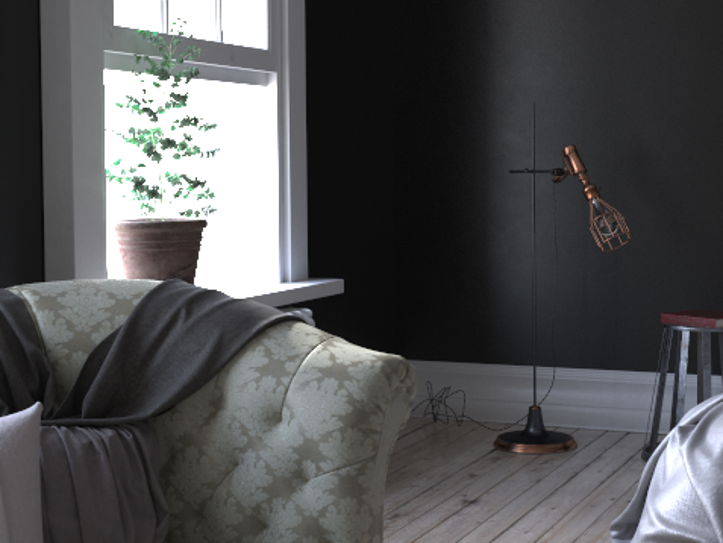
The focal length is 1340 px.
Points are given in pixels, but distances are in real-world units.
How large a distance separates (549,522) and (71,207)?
7.52 feet

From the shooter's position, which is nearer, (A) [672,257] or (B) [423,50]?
(A) [672,257]

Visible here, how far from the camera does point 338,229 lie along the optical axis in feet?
23.5

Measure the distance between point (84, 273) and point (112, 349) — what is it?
132cm

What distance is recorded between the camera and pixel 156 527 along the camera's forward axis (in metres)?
3.55

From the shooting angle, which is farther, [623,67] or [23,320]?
[623,67]

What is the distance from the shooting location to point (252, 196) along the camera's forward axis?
6481mm

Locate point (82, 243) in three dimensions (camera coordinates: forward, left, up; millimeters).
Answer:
(4908, 1009, 103)

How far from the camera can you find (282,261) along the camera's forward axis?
20.9ft

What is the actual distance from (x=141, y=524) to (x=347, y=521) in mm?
531

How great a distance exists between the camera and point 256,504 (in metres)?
3.59

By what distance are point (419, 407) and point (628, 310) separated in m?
1.36

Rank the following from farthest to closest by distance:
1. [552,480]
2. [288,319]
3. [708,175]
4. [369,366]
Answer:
[708,175]
[552,480]
[288,319]
[369,366]

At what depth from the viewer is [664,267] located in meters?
7.21

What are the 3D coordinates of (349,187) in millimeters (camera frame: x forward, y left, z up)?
(7282, 64, 458)

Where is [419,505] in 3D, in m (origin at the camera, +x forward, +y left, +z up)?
(5.81, -0.25, -1.00)

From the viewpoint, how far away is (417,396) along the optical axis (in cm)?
785

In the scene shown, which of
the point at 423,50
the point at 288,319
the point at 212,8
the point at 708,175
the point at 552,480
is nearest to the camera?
the point at 288,319

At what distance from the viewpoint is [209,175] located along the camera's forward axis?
6.57 metres

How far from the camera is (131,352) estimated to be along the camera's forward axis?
146 inches

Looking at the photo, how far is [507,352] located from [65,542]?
458 centimetres

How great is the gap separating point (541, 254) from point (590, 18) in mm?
1327

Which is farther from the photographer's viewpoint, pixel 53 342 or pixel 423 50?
pixel 423 50
